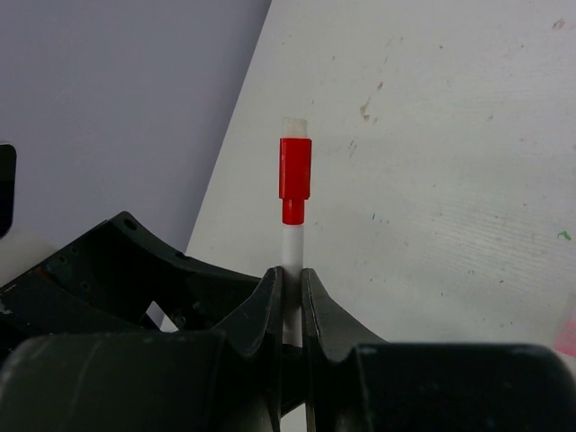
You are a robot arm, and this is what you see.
Planning a pinch grasp: is the red cap at (294, 148) narrower than the 0.03 meters finger gap?
1: No
2: Yes
2

How far away from the viewer does the red cap at (294, 148) sit?
1: 1.268 meters
2: 0.129 meters
3: 0.592 meters
4: 0.277 meters
2

Need the red cap at (294, 148)'s length.
1: 0.142 meters
2: 0.068 meters
3: 0.296 meters
4: 0.032 meters
4

